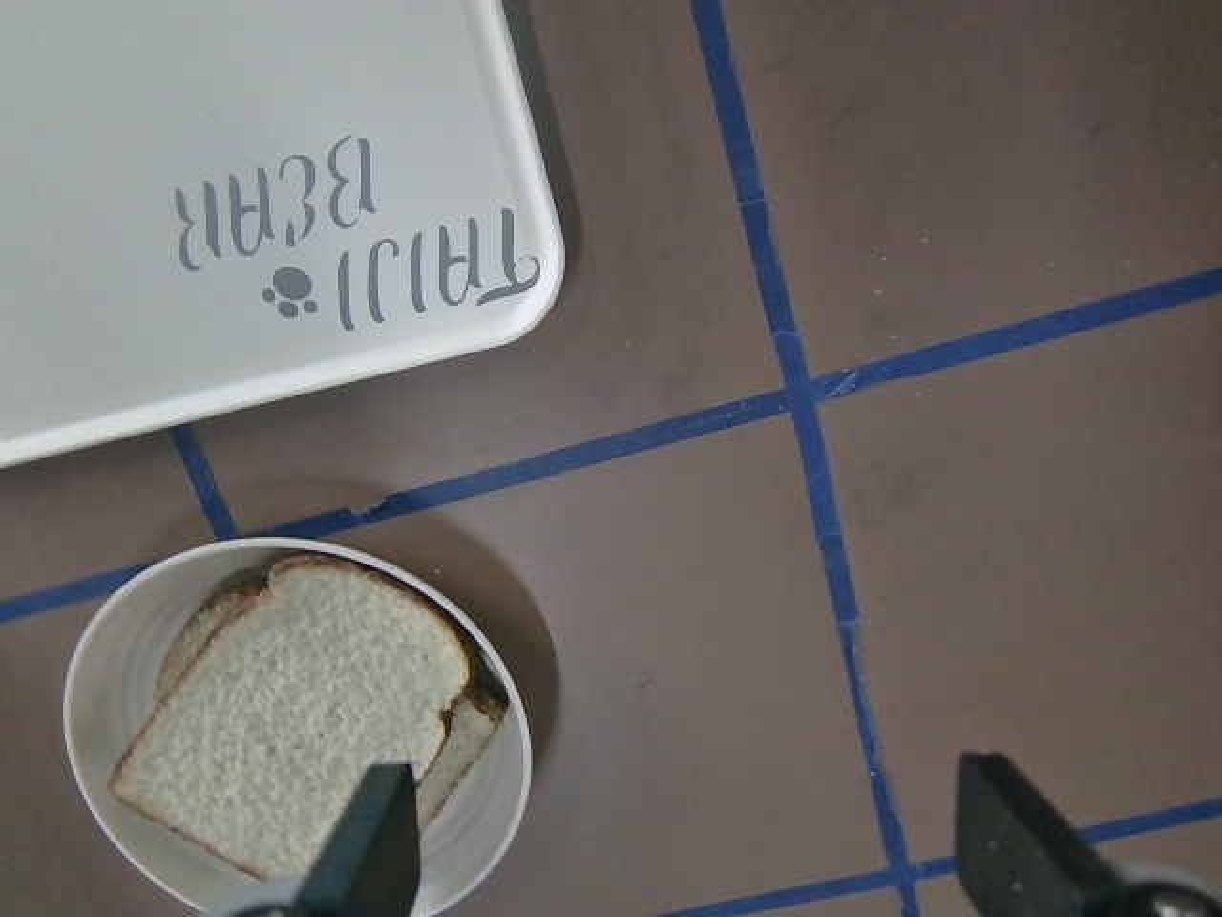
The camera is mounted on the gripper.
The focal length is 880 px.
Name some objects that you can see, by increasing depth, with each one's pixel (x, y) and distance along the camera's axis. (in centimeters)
white plastic tray: [214, 207], 33.3 cm
bread slice: [337, 669], 35.4 cm
bread slice: [478, 717], 37.1 cm
bread slice: [193, 637], 37.6 cm
white bowl: [115, 663], 37.6 cm

